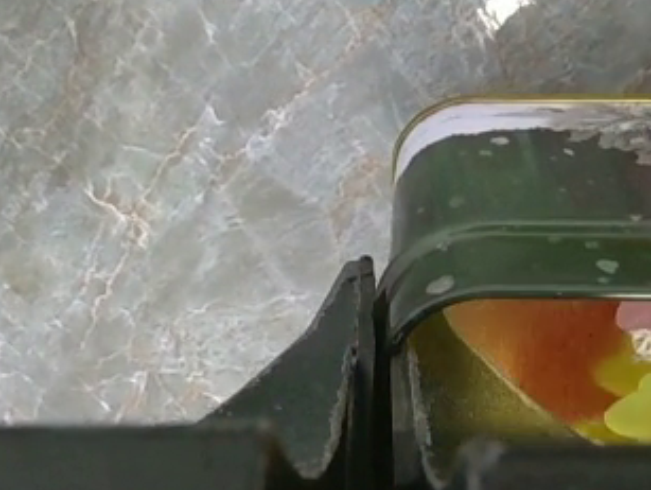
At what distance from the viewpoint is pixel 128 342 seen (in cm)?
26.3

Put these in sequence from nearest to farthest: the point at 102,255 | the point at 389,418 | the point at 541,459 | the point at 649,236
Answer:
the point at 541,459 < the point at 389,418 < the point at 649,236 < the point at 102,255

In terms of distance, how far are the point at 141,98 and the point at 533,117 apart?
0.403 feet

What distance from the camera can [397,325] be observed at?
0.359 feet

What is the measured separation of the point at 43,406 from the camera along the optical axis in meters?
0.288

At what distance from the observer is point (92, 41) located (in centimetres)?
22.4

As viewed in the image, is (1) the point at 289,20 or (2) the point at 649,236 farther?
(1) the point at 289,20

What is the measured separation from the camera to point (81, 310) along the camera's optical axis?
0.867 ft

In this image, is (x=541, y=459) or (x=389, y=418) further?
(x=389, y=418)

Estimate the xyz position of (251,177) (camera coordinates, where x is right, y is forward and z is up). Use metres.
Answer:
(-0.019, 0.224, 0.018)

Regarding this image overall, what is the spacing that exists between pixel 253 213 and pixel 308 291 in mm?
26

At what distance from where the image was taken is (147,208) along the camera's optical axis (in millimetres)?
240

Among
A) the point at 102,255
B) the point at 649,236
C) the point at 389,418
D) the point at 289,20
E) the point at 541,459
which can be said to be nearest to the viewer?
the point at 541,459

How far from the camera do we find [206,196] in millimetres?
231

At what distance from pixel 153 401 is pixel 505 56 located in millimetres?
156

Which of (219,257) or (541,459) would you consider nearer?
(541,459)

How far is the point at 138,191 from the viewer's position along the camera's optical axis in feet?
0.783

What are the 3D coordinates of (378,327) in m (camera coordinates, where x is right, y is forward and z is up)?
(0.007, 0.114, -0.011)

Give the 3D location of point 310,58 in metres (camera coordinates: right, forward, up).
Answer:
(-0.004, 0.204, 0.046)

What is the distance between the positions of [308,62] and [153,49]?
4.3 cm

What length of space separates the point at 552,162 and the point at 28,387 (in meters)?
0.216

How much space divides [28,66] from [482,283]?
0.173 meters

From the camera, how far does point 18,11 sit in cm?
22.8
